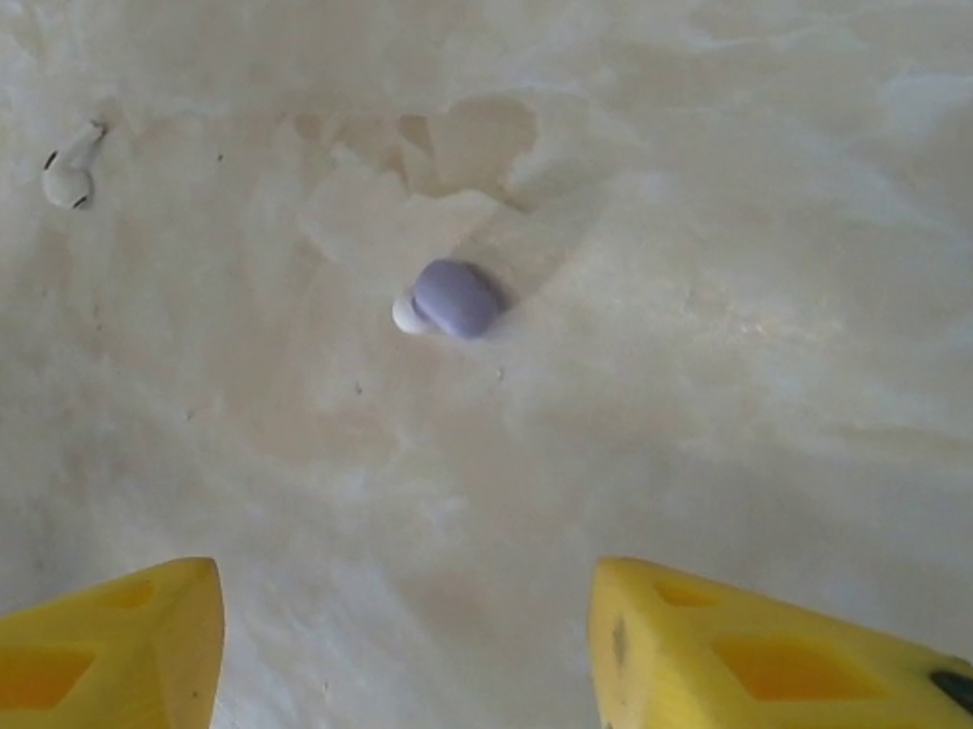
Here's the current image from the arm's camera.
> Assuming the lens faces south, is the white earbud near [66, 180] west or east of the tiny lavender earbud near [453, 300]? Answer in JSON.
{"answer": "east"}
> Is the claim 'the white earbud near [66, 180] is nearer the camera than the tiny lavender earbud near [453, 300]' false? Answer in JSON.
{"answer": "yes"}
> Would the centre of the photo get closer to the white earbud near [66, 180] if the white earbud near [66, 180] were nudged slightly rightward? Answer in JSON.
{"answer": "yes"}
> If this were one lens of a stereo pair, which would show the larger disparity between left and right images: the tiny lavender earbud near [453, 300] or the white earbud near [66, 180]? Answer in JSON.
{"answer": "the tiny lavender earbud"}
